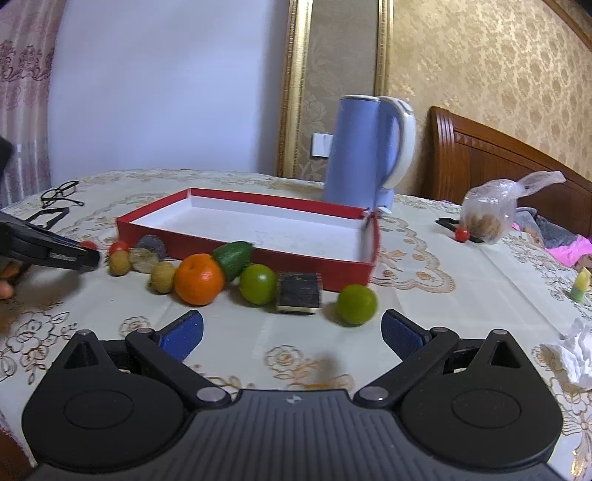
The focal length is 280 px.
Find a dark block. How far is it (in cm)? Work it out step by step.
Pixel: (298, 292)
Edges: (276, 291), (321, 294)
Span in the image = √((321 − 276)² + (294 − 291)²) = 45 px
Physical span ≈ 3.5 cm
Distance from the camera = focal length × physical span / span in the image = 280 × 3.5 / 45 = 21.8 cm
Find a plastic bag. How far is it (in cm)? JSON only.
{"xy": [488, 215], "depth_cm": 39.8}
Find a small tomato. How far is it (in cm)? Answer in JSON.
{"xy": [461, 234], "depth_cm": 41.8}
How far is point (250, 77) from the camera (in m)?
0.953
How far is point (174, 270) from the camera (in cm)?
22.7
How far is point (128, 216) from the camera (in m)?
0.323
